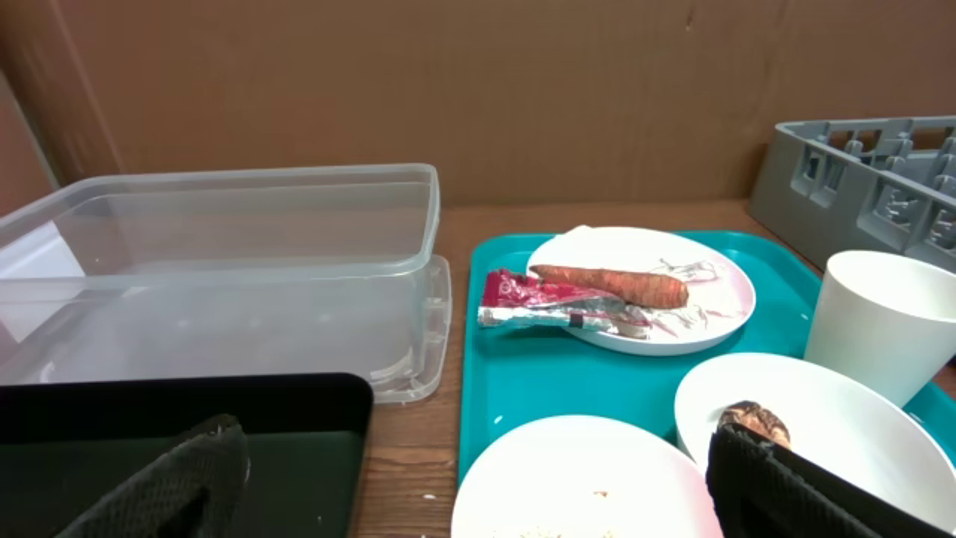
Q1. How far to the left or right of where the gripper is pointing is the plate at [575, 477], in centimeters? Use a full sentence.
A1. The horizontal offset in the image from the tool tip to the plate at [575, 477] is 4.8 centimeters right.

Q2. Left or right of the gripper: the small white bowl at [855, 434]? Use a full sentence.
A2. The small white bowl at [855, 434] is positioned to the gripper's right.

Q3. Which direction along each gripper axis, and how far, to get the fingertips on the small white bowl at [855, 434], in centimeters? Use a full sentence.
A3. Using the gripper's own axes, the move from the fingertips to the small white bowl at [855, 434] is 20.3 centimeters right, 12.1 centimeters down and 12.3 centimeters forward.

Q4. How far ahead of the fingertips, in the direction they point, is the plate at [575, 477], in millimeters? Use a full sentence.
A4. The forward distance from the fingertips along the gripper's pointing direction to the plate at [575, 477] is 98 millimeters.

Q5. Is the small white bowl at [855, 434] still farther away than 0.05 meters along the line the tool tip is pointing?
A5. yes

